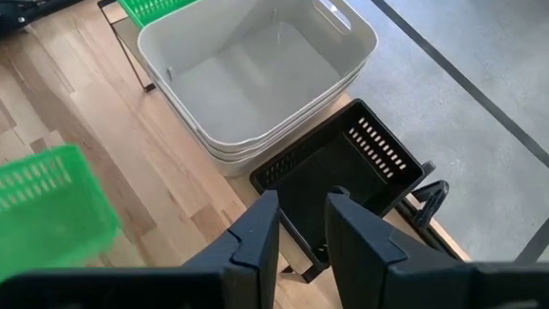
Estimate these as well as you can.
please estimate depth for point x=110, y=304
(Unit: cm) Roughly 3.6 cm.
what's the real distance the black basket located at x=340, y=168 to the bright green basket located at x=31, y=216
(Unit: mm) Roughly 443 mm.
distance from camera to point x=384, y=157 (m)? Roughly 0.357 m.
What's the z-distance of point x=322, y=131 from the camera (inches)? Roughly 13.3 in.
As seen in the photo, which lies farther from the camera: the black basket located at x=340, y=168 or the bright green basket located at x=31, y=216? The bright green basket.
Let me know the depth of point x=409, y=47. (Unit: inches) Roughly 68.3 in.
